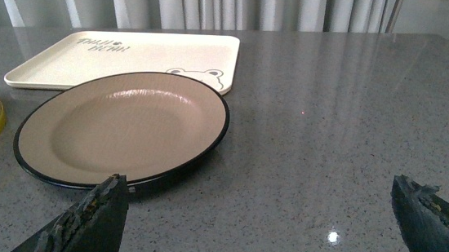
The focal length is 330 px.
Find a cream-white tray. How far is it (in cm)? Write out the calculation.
Location: (85, 56)
Opposite edges: (30, 59), (235, 64)
Span in the image = √((235 − 30)² + (64 − 59)²) = 205 px
Actual span ≈ 37.6 cm
Distance = focal length × actual span ÷ span in the image = 330 × 37.6 ÷ 205 = 60.5 cm
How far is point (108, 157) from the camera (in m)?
0.341
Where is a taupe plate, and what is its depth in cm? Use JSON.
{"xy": [140, 126], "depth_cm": 38.9}
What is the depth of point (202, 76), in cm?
55.1
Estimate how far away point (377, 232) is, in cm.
28.0
